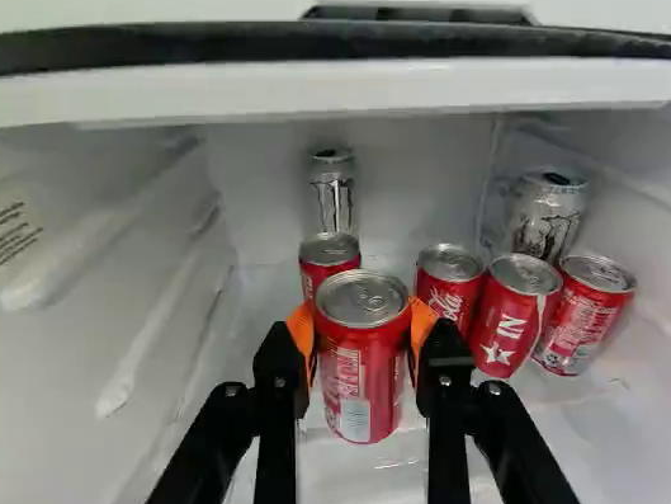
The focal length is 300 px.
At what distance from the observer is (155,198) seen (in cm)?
25.8

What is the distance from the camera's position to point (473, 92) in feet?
0.387

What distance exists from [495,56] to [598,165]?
0.724 ft

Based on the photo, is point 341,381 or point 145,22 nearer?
point 145,22

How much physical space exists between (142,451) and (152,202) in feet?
0.592

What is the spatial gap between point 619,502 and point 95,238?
485 millimetres

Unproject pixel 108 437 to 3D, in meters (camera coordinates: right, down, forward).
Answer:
(-0.133, 0.109, 0.184)

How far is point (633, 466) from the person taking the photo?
0.239m

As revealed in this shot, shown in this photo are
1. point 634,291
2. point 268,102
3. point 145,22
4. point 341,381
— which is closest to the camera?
point 145,22

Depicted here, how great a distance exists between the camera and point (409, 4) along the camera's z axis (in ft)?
0.312

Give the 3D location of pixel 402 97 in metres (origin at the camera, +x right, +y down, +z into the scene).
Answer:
(0.027, -0.061, 0.118)

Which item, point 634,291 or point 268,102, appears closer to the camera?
point 268,102

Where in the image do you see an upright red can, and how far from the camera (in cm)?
[365, 367], 14.3 cm

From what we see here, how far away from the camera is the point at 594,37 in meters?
0.107

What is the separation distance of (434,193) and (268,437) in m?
0.388

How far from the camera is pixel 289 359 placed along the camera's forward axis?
0.129 meters

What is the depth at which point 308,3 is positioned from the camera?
9.3 cm

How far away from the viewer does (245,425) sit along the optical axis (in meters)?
0.118

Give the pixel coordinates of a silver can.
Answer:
[331,192]
